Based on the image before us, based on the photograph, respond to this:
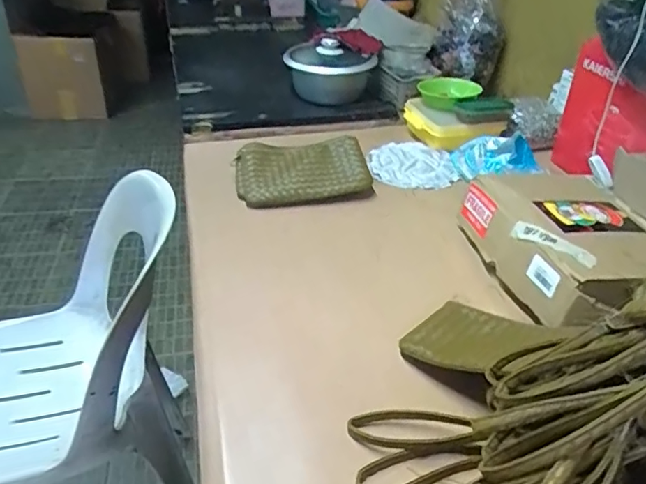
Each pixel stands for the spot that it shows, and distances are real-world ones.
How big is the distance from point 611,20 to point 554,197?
0.282 metres

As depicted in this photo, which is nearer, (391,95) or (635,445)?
(635,445)

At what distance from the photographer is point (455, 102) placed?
3.463 ft

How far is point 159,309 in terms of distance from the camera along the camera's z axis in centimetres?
180.1

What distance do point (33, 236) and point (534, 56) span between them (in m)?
1.844

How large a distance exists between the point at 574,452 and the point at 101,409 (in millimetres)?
713

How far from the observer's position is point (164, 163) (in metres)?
2.611

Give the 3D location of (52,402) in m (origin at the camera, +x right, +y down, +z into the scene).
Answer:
(-0.509, 0.301, 1.002)

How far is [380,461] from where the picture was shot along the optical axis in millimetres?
485

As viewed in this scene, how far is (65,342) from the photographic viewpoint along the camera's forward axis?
111.6cm

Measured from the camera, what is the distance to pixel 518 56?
139.0 centimetres

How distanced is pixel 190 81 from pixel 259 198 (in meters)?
0.618

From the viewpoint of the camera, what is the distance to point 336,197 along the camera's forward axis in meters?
0.878

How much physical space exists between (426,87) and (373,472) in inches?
32.99

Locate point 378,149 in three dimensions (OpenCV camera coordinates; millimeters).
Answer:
(108, -180, 1039)

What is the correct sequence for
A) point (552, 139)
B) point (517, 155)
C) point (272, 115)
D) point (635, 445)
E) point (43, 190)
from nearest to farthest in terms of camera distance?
point (635, 445) → point (517, 155) → point (552, 139) → point (272, 115) → point (43, 190)

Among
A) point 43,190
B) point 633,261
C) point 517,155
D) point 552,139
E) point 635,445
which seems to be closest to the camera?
point 635,445

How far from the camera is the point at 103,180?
2.378 meters

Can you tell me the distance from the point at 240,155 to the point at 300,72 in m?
0.398

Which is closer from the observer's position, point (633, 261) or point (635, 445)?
point (635, 445)

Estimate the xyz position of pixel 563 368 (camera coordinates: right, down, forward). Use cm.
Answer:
(18.9, 10.0, 41.8)

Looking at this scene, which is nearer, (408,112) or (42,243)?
(408,112)

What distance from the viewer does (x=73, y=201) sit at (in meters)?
2.272
